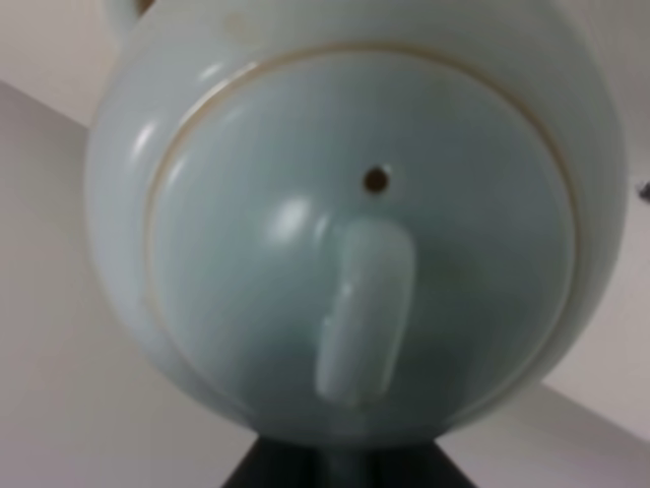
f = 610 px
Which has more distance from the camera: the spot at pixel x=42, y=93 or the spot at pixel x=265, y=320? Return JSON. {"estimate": "spot at pixel x=42, y=93"}
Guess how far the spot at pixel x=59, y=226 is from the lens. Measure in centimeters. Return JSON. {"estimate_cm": 42.4}
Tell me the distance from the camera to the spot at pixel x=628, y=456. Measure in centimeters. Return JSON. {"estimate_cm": 41.5}
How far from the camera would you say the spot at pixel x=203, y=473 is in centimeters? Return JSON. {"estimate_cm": 38.8}
